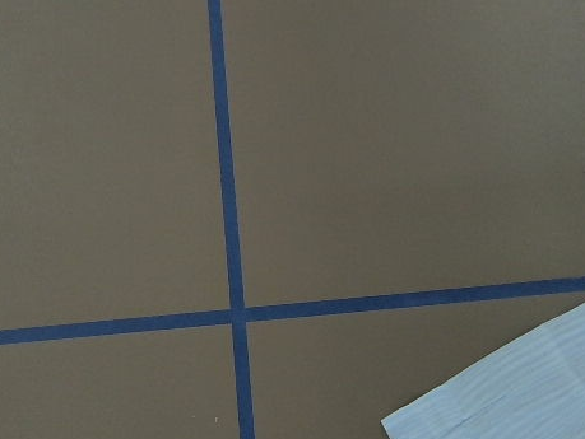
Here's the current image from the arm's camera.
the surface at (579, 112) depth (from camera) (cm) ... 45.0
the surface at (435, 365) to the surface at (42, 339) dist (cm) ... 27.0
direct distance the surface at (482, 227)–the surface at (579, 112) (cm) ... 11.6
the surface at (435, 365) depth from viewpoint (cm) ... 40.4
